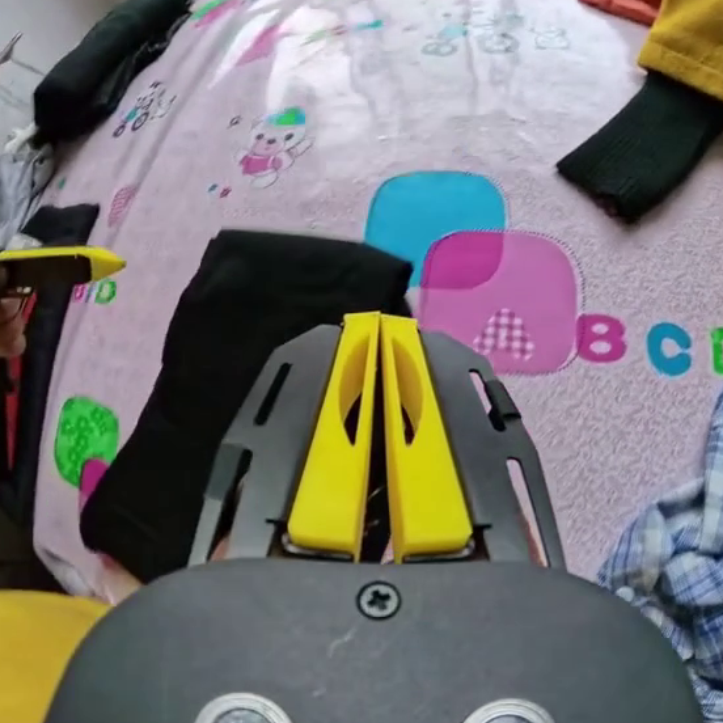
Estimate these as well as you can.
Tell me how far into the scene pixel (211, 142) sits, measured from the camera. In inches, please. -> Maybe 18.6 inches.
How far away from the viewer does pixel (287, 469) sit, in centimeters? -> Estimated at 7.3 centimeters.
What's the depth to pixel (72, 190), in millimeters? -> Close to 639 millimeters.
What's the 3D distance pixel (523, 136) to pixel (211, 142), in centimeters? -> Somewhere around 45.0 centimeters.
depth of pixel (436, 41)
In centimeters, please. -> Somewhere near 38.1 centimeters.
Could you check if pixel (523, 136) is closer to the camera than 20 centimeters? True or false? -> False
